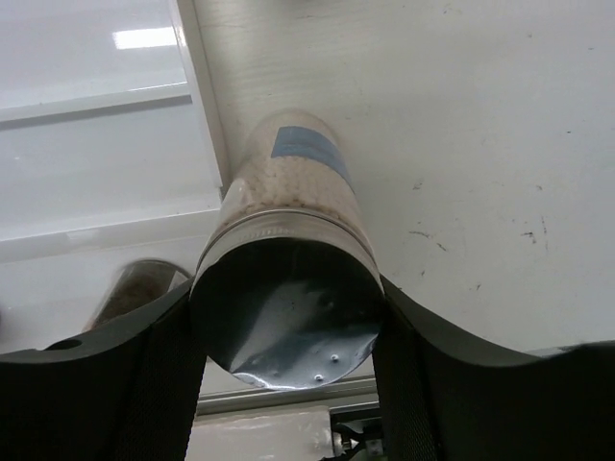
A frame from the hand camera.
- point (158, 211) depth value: 25 centimeters
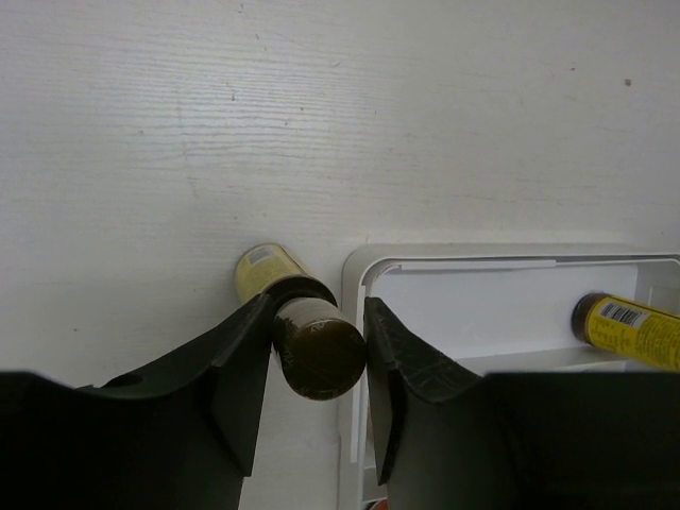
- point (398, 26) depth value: 28 centimeters
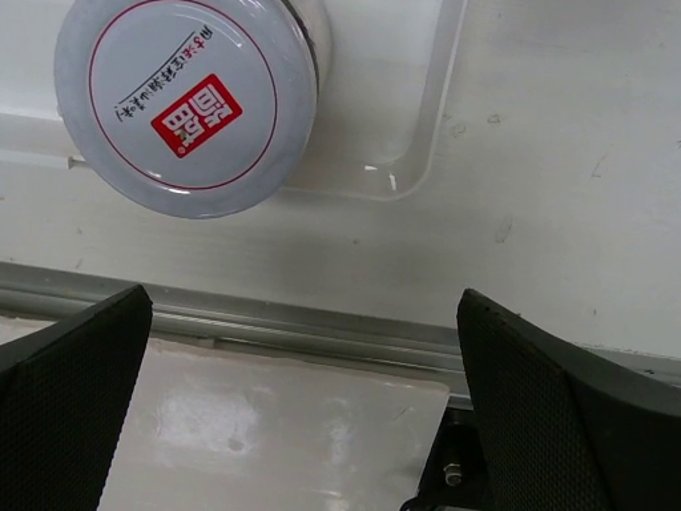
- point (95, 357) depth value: 11 centimeters
